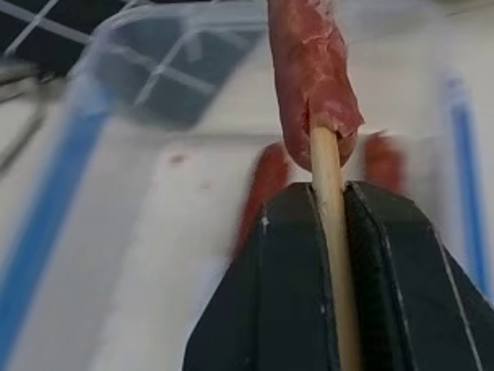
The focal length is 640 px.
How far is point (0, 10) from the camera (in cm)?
31.6
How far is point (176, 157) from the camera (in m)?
0.282
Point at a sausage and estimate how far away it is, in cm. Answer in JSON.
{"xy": [312, 67], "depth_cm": 11.8}
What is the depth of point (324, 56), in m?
0.122
